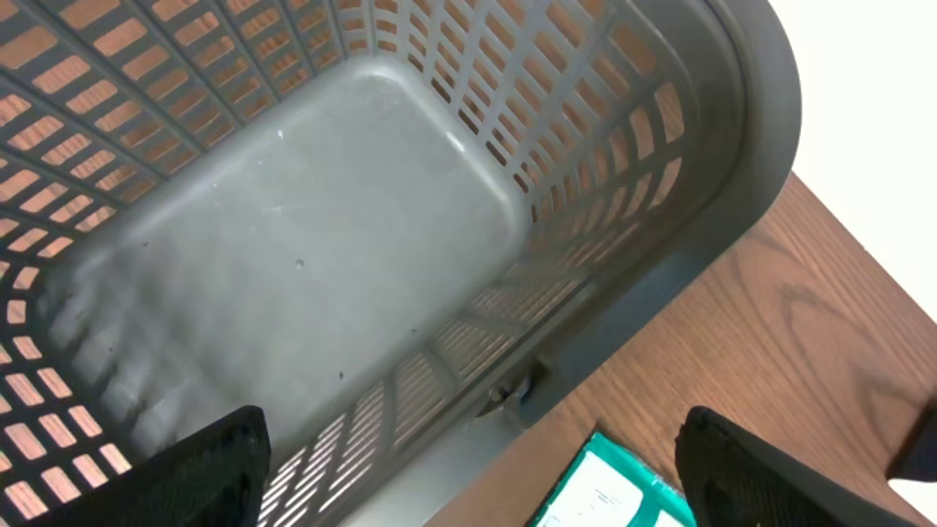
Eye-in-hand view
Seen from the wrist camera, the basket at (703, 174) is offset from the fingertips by 3.9 in right.
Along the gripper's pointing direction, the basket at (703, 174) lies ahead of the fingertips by 5.0 in.
